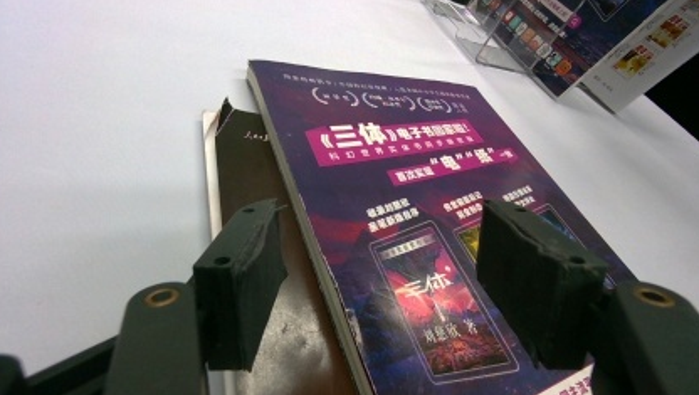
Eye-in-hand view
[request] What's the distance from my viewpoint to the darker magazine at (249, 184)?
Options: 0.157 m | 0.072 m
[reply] 0.157 m
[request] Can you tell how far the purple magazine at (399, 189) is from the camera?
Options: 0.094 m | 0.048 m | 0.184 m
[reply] 0.184 m
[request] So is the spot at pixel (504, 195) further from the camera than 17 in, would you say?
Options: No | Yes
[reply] No
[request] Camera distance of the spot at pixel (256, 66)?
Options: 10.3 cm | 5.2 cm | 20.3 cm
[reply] 20.3 cm
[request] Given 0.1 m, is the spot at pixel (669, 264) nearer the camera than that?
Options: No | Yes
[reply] No
